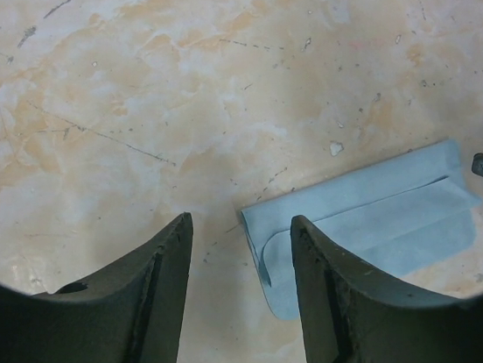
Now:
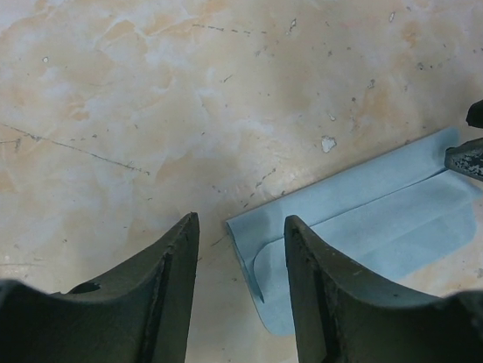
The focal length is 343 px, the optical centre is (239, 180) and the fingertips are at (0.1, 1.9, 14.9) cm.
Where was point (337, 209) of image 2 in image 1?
[342, 206]
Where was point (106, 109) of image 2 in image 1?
[142, 107]
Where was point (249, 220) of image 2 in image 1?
[261, 211]
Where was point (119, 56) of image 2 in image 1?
[156, 63]
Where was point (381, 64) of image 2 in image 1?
[386, 80]
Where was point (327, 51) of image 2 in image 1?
[338, 66]
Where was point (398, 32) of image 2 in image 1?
[404, 52]
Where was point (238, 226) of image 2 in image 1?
[251, 216]
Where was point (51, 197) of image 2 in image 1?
[90, 179]
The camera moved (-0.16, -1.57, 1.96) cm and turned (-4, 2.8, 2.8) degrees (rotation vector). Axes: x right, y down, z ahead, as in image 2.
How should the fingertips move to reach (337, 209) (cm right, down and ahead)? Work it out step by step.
Same point in image 1: (342, 206)
Lens distortion: small
With the camera's turn undone = (342, 206) rotated by (4, -2.8, -2.8) degrees = (324, 177)
Parallax in y = 177 - 209 = -32 px
Pixels from centre = 177 - 180 = -3 px
Depth = (focal length * move down - pixels from centre * move ahead) / parallax = (343 * (-1.57) - (-3) * 1.96) / (-32) = (-538.51 - (-5.88)) / (-32) = -532.63 / (-32) = 16.6 cm
Right of the camera = (x - centre x) * depth / focal length = (337 - 239) * 16.6 / 343 = 4.7 cm
Down from the camera = (y - centre y) * depth / focal length = (209 - 180) * 16.6 / 343 = 1.4 cm
From the fingertips = (right, down, depth) - fingertips = (4.7, 1.4, 16.6) - (0.1, 1.9, 14.9) = (4.6, -0.5, 1.7) cm
Between the fingers? no
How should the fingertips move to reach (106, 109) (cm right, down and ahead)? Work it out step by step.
Same point in image 1: (142, 107)
Lens distortion: small
With the camera's turn undone = (142, 107) rotated by (4, -2.8, -2.8) degrees = (118, 86)
Parallax in y = 86 - 109 = -23 px
Pixels from centre = 86 - 180 = -94 px
Depth = (focal length * move down - pixels from centre * move ahead) / parallax = (343 * (-1.57) - (-94) * 1.96) / (-23) = (-538.51 - (-184.24)) / (-23) = -354.27 / (-23) = 15.4 cm
Right of the camera = (x - centre x) * depth / focal length = (106 - 239) * 15.4 / 343 = -6.0 cm
Down from the camera = (y - centre y) * depth / focal length = (109 - 180) * 15.4 / 343 = -3.2 cm
From the fingertips = (right, down, depth) - fingertips = (-6.0, -3.2, 15.4) - (0.1, 1.9, 14.9) = (-6.1, -5.1, 0.5) cm
Between the fingers? no
